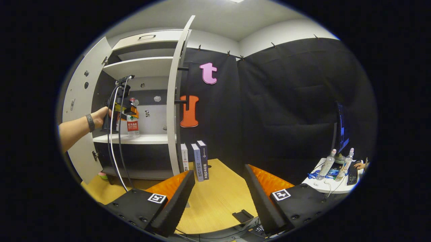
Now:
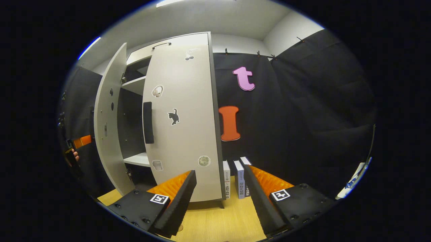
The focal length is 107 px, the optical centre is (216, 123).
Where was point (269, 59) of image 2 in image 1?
[237, 59]
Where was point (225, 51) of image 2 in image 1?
[199, 47]
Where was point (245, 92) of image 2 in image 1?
[207, 85]
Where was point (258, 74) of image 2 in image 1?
[223, 70]
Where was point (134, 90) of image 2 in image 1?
[110, 74]
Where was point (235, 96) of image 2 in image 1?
[197, 87]
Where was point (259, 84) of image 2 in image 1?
[221, 79]
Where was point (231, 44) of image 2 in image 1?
[209, 41]
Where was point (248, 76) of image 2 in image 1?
[213, 72]
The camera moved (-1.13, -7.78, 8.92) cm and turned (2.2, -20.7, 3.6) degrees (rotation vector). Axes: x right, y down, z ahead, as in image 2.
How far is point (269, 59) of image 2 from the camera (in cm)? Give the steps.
In image 1: (237, 59)
Lens distortion: too large to triangulate
Depth by eye ≈ 90.9 cm
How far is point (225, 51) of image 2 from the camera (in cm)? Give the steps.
In image 1: (199, 47)
Lens distortion: too large to triangulate
Depth by eye ≈ 88.3 cm
